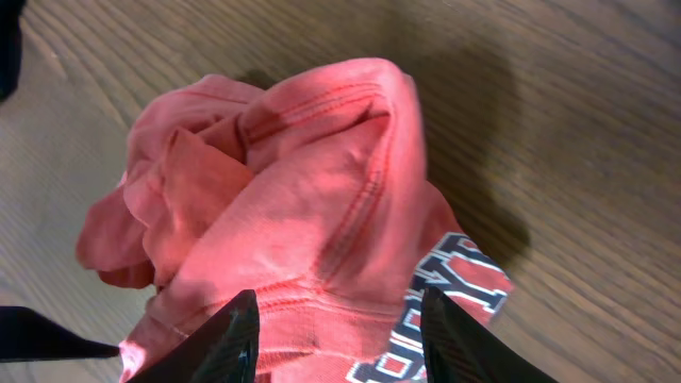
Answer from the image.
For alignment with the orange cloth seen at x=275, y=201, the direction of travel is left.
